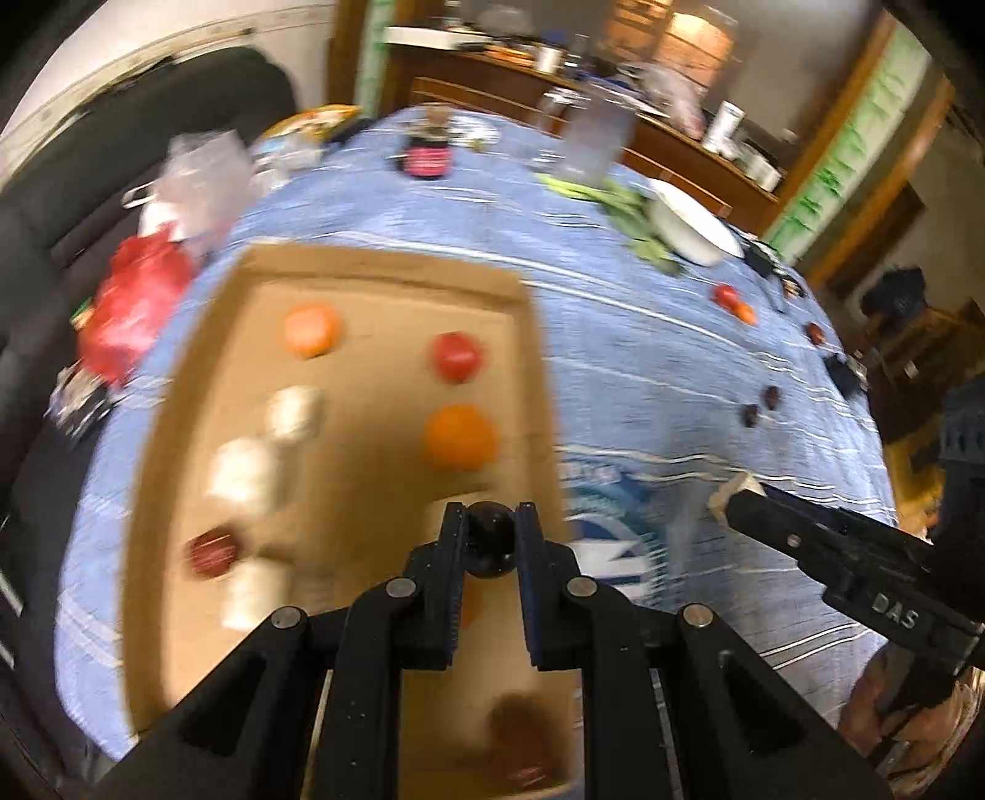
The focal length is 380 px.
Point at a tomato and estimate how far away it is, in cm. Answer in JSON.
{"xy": [455, 356], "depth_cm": 21.4}
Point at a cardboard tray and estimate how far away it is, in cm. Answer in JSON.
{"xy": [381, 271], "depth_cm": 23.4}
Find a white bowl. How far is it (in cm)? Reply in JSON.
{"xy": [692, 228], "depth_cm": 35.6}
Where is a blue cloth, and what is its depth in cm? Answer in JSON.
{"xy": [615, 345], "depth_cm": 29.2}
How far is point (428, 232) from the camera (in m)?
0.270
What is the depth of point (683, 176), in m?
0.758
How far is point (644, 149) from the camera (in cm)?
73.6
